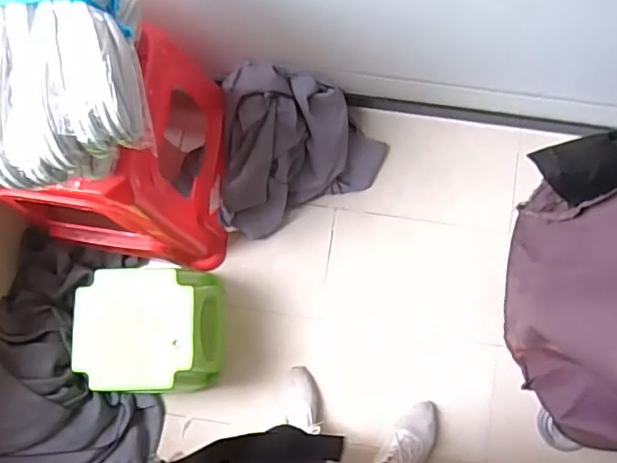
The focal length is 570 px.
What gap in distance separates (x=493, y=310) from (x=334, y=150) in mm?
523

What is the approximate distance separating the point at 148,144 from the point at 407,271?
80.4 cm

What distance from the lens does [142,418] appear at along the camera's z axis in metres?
1.28

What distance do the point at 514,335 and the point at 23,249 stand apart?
104.6 cm

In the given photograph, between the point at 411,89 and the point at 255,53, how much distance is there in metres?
0.35

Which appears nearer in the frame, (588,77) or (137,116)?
(137,116)

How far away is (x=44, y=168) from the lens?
2.231 feet

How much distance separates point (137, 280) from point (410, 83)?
70.6 centimetres

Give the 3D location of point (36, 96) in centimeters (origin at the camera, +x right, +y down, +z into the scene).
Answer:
(-31.1, -15.4, 65.5)

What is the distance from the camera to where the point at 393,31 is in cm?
117.0

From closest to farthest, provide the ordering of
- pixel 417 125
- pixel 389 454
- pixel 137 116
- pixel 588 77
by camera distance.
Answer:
pixel 137 116
pixel 588 77
pixel 389 454
pixel 417 125

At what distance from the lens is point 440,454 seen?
4.271ft

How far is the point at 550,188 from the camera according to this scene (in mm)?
1097

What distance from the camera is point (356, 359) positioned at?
1.33 meters

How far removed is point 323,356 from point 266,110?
571 millimetres

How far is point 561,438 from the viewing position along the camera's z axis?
1100 millimetres

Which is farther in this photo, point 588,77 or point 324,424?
point 324,424

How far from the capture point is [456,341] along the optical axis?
1.34m

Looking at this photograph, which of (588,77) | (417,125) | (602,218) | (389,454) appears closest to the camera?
(602,218)

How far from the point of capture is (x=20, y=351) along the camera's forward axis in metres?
1.14

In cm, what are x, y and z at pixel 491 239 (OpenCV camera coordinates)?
(43.3, 1.9, 135.3)

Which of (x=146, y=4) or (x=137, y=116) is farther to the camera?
(x=146, y=4)

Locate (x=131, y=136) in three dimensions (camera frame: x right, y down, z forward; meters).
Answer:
(-0.216, -0.117, 0.700)
